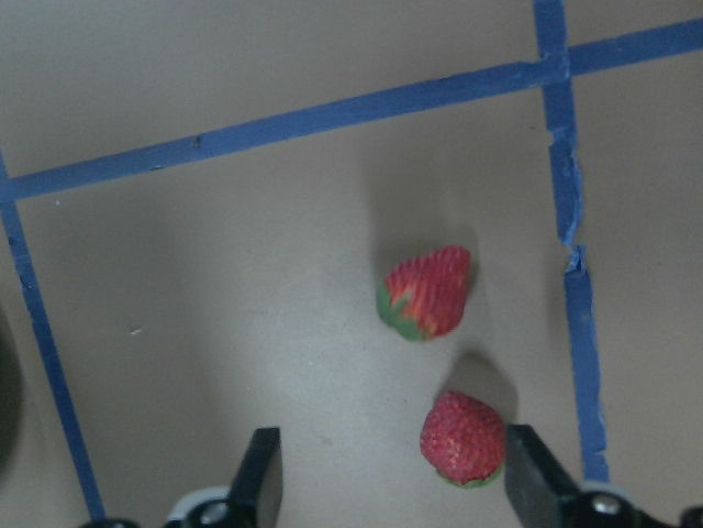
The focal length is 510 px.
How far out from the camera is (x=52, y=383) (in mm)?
248

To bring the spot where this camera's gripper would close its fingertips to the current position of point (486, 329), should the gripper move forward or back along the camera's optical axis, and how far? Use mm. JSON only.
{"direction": "forward", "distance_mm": 40}

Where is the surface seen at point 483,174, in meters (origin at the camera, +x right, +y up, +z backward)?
(0.048, 0.034, -0.189)

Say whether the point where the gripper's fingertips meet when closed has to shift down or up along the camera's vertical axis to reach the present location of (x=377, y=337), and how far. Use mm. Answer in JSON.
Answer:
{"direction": "up", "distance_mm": 28}

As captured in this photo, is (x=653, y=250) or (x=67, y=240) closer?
(x=653, y=250)

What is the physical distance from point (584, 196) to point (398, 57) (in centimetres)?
8.4

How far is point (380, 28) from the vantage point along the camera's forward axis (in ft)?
0.607

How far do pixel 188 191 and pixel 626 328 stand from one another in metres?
0.181

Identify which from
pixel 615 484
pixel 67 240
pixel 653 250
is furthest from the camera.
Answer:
pixel 67 240

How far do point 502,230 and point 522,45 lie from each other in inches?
2.56

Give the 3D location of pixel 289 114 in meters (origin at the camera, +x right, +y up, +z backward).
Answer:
(-0.025, 0.058, -0.198)

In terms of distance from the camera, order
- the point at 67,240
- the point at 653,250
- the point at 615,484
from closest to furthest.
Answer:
the point at 653,250, the point at 615,484, the point at 67,240

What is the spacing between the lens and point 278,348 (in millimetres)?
220

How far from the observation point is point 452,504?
0.221 metres

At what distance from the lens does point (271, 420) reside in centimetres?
22.9

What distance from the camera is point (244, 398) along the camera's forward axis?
229 mm

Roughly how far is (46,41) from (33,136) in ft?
0.133

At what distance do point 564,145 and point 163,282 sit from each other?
0.172 meters

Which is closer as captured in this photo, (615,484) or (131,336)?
(615,484)

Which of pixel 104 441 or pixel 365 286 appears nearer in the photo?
pixel 365 286

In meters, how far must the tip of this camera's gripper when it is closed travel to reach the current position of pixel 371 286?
0.067

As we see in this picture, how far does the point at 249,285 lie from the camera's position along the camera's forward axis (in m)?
0.216

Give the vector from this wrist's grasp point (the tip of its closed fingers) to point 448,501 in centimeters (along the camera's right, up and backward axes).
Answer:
(2.9, -4.4, -6.0)

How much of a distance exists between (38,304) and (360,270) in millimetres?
156

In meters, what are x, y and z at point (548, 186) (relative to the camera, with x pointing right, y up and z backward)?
(0.071, 0.029, -0.185)

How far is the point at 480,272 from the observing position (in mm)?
196

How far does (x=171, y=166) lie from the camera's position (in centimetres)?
21.2
